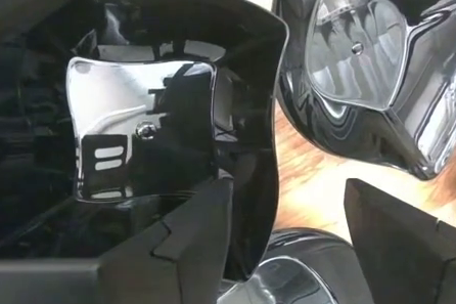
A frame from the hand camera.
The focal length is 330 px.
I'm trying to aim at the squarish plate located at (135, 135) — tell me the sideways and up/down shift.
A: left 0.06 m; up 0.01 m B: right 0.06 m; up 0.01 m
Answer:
A
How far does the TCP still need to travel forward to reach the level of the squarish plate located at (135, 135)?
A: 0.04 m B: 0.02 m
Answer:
B
